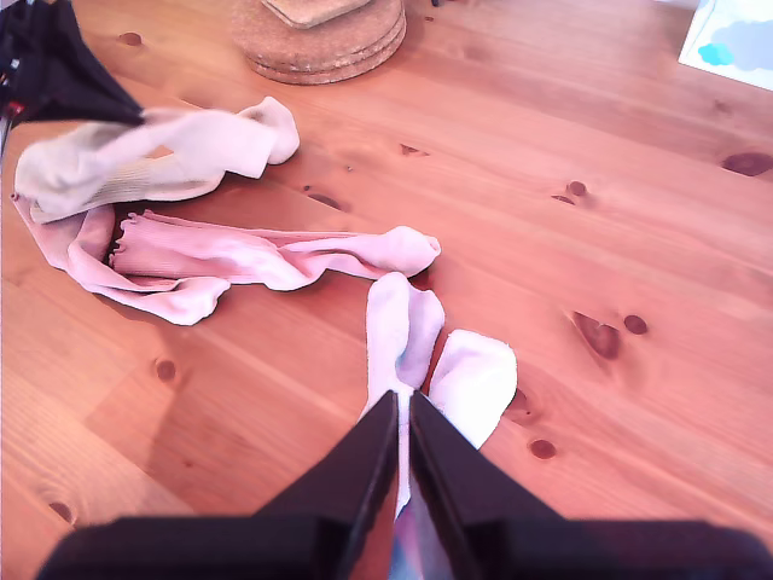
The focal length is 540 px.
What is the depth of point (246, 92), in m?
0.55
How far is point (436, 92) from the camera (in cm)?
52.5
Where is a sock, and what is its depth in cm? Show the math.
Position in the image: (89, 168)
Opposite edges: (148, 110), (163, 200)
Span in the image = √((163 - 148)² + (200 - 110)²) = 91 px
Actual span ≈ 6.8 cm
Distance = focal length × actual span / span in the image = 540 × 6.8 / 91 = 40.4 cm
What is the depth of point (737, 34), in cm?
47.4
